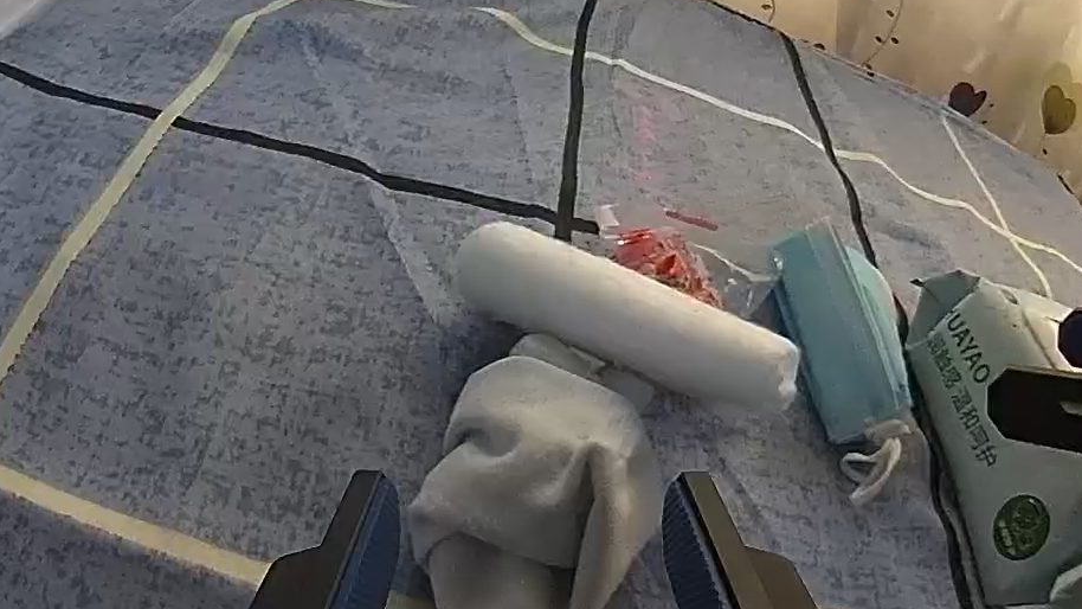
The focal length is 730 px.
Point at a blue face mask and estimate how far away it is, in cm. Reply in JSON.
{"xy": [835, 299], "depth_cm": 25.4}
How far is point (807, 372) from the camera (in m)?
0.257
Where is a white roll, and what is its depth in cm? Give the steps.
Location: (519, 277)
Opposite edges: (610, 361), (645, 276)
Apparent span = √((645 - 610)² + (361 - 276)²) = 92 px
True span ≈ 2.5 cm
Depth = focal length × true span / apparent span = 730 × 2.5 / 92 = 19.8 cm
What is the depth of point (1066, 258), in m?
0.440
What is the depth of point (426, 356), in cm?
21.9
